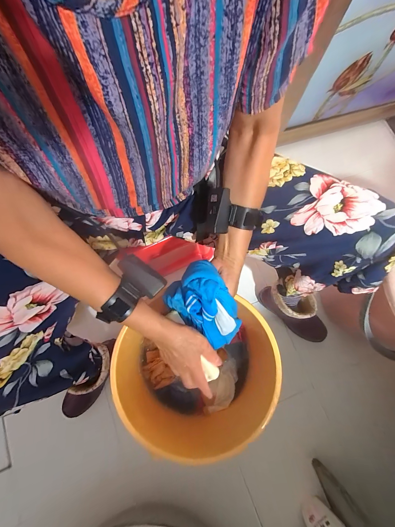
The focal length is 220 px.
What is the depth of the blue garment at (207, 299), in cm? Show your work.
Opposite edges: (173, 282), (234, 337)
Real size ≈ 14.1 cm
Size in pixels = √((234 - 173)² + (337 - 282)²) = 82 px
Depth = focal length · real size / size in pixels = 220 · 14.1 / 82 = 37.8 cm
